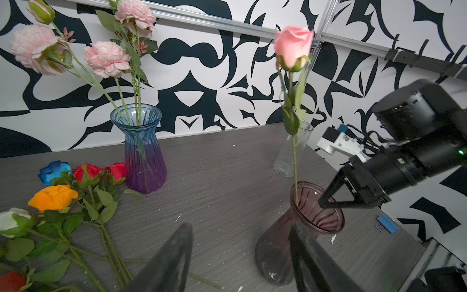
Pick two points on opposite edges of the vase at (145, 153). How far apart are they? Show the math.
Real span: about 22.9 cm
Edges: (133, 103), (154, 190)
Span in the image = sqrt((154 - 133)^2 + (190 - 103)^2) = 89 px
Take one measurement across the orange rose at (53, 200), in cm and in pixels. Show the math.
Real span: about 5.3 cm
Edges: (52, 186), (54, 210)
Span in the image = sqrt((54 - 52)^2 + (210 - 186)^2) = 24 px
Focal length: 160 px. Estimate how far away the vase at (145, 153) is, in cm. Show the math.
Depth = focal length * real span / span in the image = 160 * 22.9 / 89 = 41.2 cm
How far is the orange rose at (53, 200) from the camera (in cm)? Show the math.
Depth = focal length * real span / span in the image = 160 * 5.3 / 24 = 35.3 cm
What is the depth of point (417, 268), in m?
0.459
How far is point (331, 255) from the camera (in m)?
0.442
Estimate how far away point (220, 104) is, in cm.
75.1
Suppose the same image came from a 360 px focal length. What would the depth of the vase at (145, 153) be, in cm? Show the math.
Depth = focal length * real span / span in the image = 360 * 22.9 / 89 = 92.6 cm
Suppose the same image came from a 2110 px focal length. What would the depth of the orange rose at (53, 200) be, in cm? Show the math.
Depth = focal length * real span / span in the image = 2110 * 5.3 / 24 = 466.0 cm
